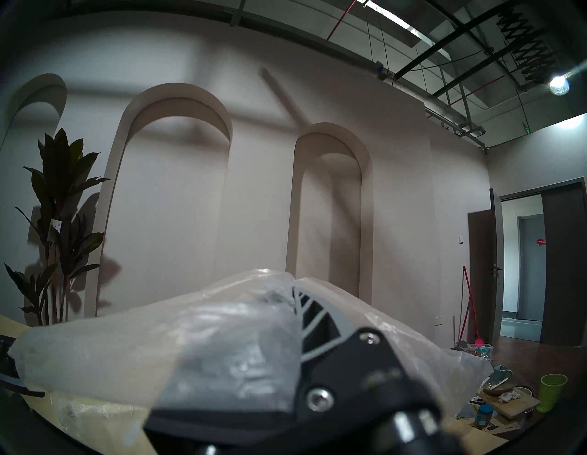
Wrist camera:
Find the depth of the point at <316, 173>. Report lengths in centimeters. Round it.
About 205 centimeters.
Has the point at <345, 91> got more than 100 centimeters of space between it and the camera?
Yes.
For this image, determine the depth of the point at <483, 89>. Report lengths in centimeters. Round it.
About 403 centimeters.
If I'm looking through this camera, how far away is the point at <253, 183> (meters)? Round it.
About 1.63 meters.
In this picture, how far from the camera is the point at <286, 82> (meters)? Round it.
About 1.84 meters.
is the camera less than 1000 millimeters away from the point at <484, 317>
No.
